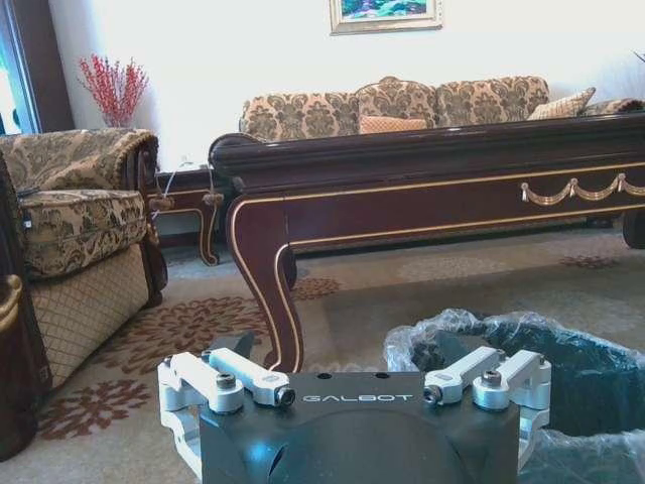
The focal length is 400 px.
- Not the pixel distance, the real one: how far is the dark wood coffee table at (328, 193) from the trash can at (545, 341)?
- About 18.8 in, straight-line.
